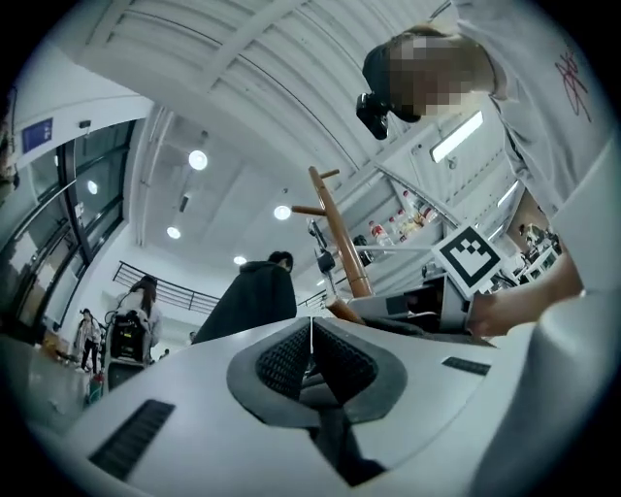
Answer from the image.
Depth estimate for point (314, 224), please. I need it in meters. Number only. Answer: 0.933
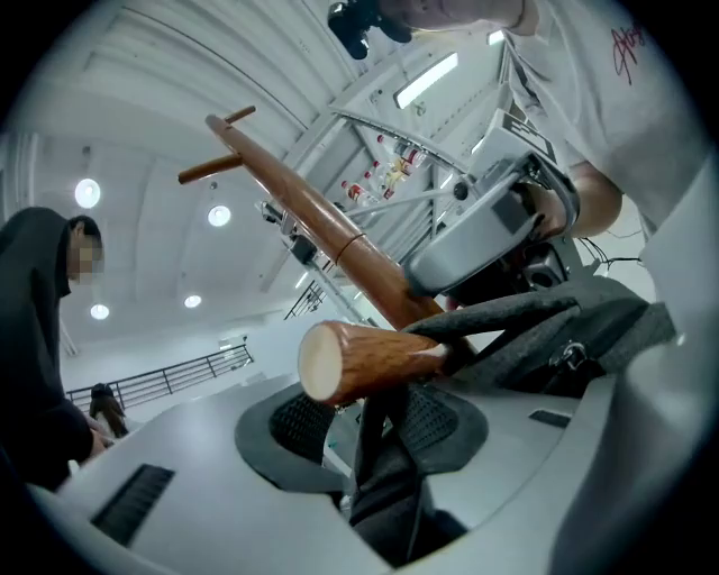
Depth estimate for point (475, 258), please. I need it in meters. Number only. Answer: 0.074
